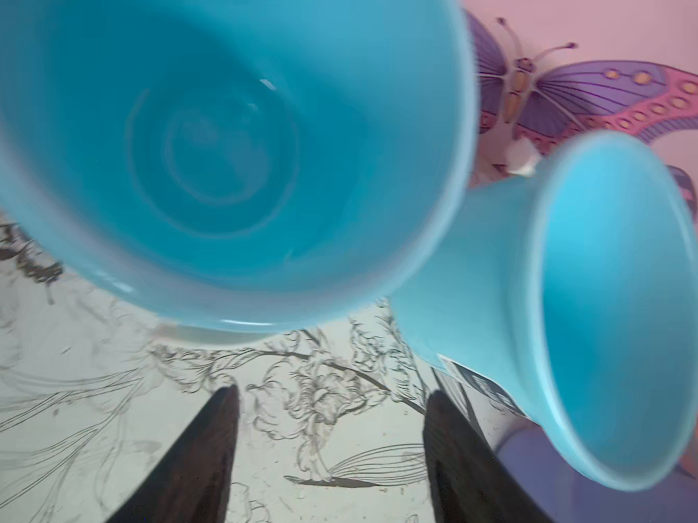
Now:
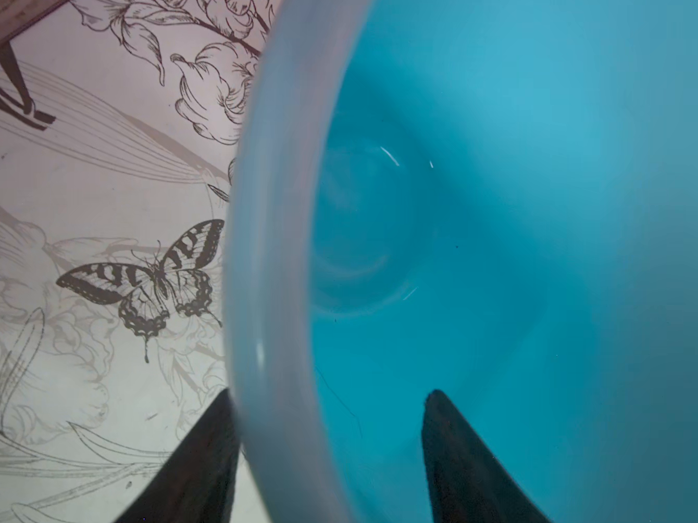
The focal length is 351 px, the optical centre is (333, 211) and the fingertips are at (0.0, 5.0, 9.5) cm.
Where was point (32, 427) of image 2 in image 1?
out of view
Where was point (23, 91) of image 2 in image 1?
out of view
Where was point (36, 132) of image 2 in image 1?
out of view
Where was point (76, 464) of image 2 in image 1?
[2, 400]
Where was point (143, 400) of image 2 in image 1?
[55, 337]
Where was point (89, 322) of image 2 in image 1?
out of view
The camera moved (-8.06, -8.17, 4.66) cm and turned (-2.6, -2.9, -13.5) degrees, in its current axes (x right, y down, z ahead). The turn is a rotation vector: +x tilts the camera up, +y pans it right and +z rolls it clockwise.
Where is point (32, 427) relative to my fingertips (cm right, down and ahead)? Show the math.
Match in image 1: out of view, so can't triangulate
Depth ≈ 19.1 cm
Right of the camera ≈ -16.4 cm
Down from the camera ≈ 11.1 cm
From the fingertips = (right, down, depth) - fingertips = (-16.4, 11.1, 19.1) - (0.0, 5.0, 9.5) = (-16.4, 6.1, 9.6) cm
Would the fingertips close on that exact spot? no
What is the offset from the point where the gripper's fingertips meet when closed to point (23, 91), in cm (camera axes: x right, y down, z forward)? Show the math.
Match in image 1: out of view, so can't triangulate
Depth ≈ 18.4 cm
Right of the camera ≈ -16.2 cm
Down from the camera ≈ -5.9 cm
From the fingertips = (right, down, depth) - fingertips = (-16.2, -5.9, 18.4) - (0.0, 5.0, 9.5) = (-16.2, -10.9, 8.9) cm
Would the fingertips close on that exact spot? no
